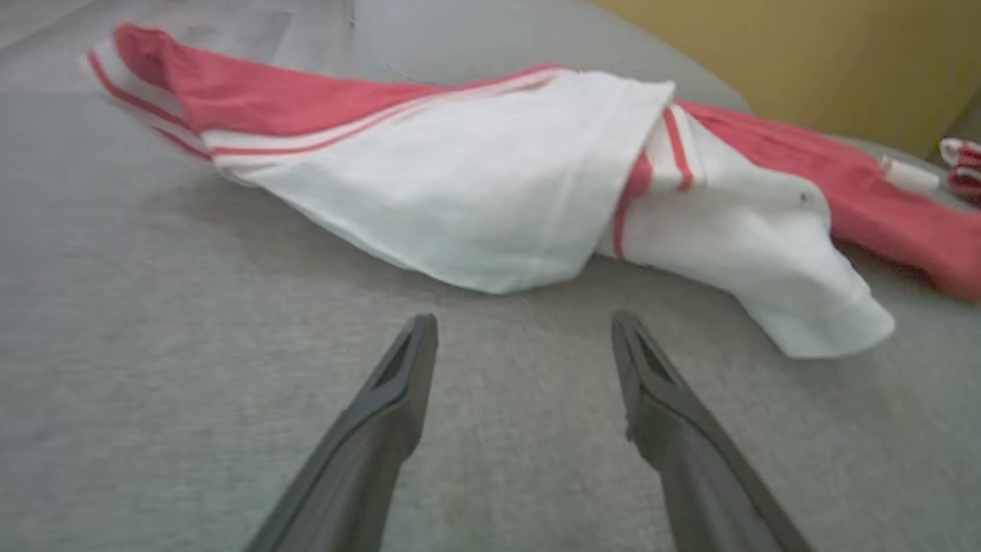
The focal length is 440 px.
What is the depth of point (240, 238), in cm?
15.8
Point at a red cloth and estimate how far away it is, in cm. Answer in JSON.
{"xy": [966, 247], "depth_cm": 20.9}
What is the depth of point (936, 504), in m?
0.131
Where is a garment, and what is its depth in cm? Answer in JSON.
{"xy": [471, 178], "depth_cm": 13.7}
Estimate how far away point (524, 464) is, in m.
0.116
